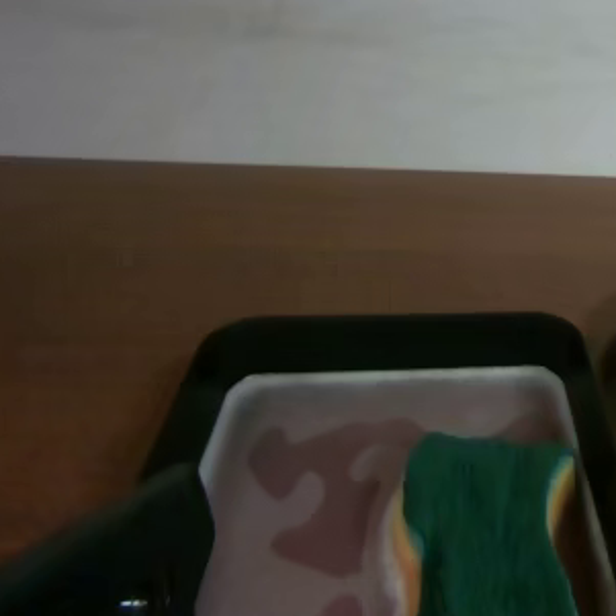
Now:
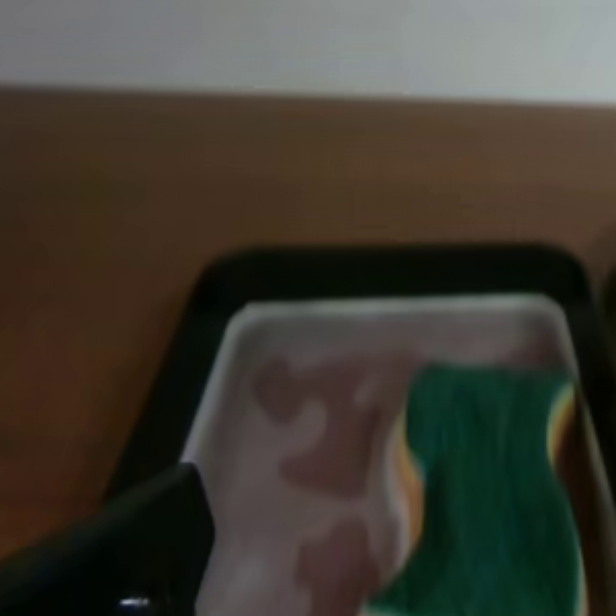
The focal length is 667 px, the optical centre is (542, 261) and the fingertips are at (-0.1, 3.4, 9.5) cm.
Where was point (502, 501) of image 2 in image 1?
[501, 579]
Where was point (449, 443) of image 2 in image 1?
[446, 517]
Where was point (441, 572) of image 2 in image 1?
out of view
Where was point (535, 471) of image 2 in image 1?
[534, 547]
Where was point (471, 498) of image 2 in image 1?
[469, 575]
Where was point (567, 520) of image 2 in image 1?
[567, 598]
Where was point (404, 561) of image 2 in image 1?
out of view
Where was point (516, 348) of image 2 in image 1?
[515, 419]
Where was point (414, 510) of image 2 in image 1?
[410, 588]
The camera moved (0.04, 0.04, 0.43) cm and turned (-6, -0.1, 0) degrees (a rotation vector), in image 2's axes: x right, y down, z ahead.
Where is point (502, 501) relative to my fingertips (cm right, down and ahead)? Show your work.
In image 1: (501, 579)
Lens distortion: small
With the camera's turn undone = (501, 579) rotated by (6, 0.1, 0) degrees = (504, 497)
Disparity in y = 497 − 501 = -4 px, too small to triangulate
Depth ≈ 23.7 cm
Right of the camera = (x − centre x) × depth ÷ focal length = (502 − 542) × 23.7 ÷ 667 = -1.4 cm
Down from the camera = (y − centre y) × depth ÷ focal length = (501 − 261) × 23.7 ÷ 667 = 8.5 cm
Offset = (right, down, depth) − fingertips = (-1.4, 8.5, 23.7) − (-0.1, 3.4, 9.5) = (-1.3, 5.1, 14.2) cm
Between the fingers? no
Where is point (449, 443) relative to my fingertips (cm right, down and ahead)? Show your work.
In image 1: (446, 517)
Lens distortion: small
With the camera's turn undone = (446, 517) rotated by (6, 0.1, 0) degrees = (450, 440)
Disparity in y = 440 − 443 = -3 px, too small to triangulate
Depth ≈ 25.5 cm
Right of the camera = (x − centre x) × depth ÷ focal length = (449 − 542) × 25.5 ÷ 667 = -3.6 cm
Down from the camera = (y − centre y) × depth ÷ focal length = (443 − 261) × 25.5 ÷ 667 = 7.0 cm
Offset = (right, down, depth) − fingertips = (-3.6, 7.0, 25.5) − (-0.1, 3.4, 9.5) = (-3.5, 3.6, 16.0) cm
Between the fingers? no
